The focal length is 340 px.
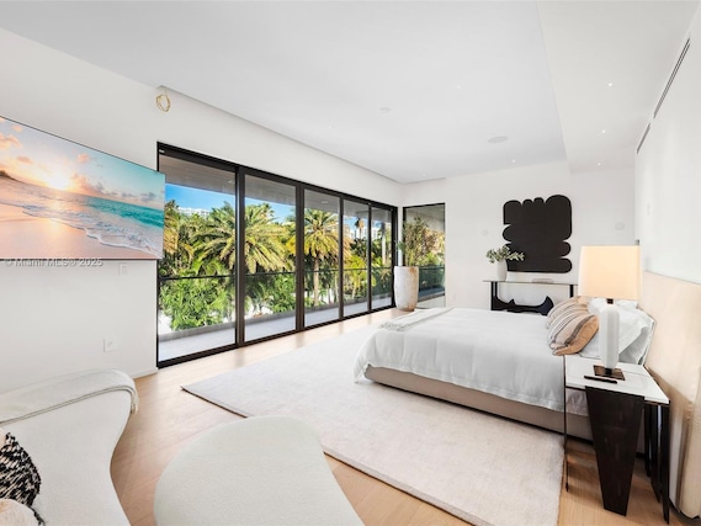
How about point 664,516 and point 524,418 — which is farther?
point 524,418

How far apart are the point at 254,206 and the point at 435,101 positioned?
8.48 feet

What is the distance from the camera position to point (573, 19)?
2076 millimetres

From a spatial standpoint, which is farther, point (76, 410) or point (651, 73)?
point (651, 73)

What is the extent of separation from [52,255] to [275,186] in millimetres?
2879

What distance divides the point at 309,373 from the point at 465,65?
317 centimetres

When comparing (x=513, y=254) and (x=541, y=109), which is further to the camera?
(x=513, y=254)

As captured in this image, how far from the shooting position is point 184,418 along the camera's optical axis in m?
2.45

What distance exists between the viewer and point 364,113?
3984mm

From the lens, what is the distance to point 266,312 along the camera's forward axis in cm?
483

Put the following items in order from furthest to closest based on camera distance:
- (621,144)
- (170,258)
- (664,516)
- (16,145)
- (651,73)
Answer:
(621,144) > (170,258) > (651,73) > (16,145) > (664,516)

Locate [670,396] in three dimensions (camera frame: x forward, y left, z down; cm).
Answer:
(175, -160, 67)

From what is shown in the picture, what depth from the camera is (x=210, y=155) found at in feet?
12.9

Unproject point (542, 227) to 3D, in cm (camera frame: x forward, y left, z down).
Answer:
(615, -341, -63)

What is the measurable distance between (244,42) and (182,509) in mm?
2990

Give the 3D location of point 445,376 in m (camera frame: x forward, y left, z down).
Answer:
(2.69, -0.74, 0.89)

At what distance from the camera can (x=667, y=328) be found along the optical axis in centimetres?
198

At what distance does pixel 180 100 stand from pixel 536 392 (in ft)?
14.0

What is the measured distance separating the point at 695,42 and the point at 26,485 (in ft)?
12.2

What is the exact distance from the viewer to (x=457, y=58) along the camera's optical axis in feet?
9.39

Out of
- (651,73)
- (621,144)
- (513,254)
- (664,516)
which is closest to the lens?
(664,516)

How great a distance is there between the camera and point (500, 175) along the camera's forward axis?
659 centimetres

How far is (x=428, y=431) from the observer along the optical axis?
2295 mm
